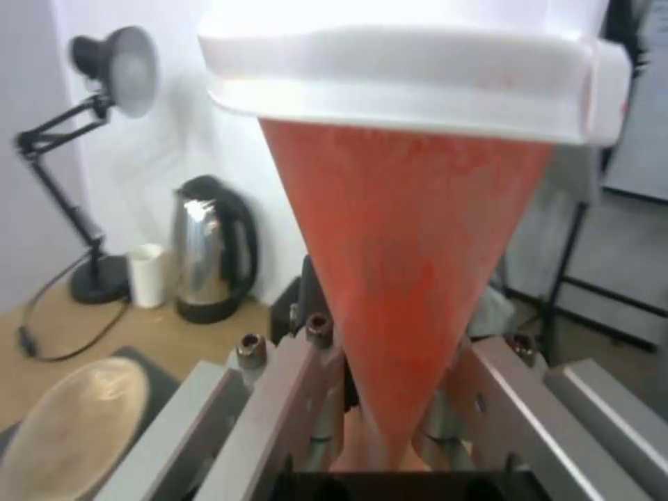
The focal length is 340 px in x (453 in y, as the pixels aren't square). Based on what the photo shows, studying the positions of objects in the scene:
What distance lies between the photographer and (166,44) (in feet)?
2.46

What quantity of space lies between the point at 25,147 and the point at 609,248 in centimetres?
298.1

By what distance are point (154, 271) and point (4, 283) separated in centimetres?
57.1

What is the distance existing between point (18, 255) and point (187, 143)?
1.950 feet

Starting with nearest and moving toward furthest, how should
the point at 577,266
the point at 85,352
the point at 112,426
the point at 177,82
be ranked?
the point at 112,426 → the point at 85,352 → the point at 177,82 → the point at 577,266

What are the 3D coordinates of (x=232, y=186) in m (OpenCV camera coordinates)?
(-0.243, -0.114, 0.788)

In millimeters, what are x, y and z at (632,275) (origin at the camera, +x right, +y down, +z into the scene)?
(1969, 114, 2241)

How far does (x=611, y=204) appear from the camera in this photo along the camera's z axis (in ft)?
7.31

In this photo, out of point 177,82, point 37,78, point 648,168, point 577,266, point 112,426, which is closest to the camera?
point 112,426

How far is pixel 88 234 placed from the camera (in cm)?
76.0

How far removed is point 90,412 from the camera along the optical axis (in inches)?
20.32

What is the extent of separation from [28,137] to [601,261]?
297.6 cm

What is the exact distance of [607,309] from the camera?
227.0 centimetres

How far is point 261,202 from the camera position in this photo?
0.76 meters

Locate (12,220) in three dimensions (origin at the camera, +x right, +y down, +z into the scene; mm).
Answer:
(-892, -65, 916)

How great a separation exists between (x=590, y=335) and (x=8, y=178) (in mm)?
3064

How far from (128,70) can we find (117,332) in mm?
390

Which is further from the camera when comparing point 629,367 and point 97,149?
point 629,367

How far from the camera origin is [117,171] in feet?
3.18

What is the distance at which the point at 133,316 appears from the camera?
2.422ft

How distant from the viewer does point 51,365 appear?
23.95 inches

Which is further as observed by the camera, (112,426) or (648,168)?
(648,168)

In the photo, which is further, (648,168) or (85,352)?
(648,168)
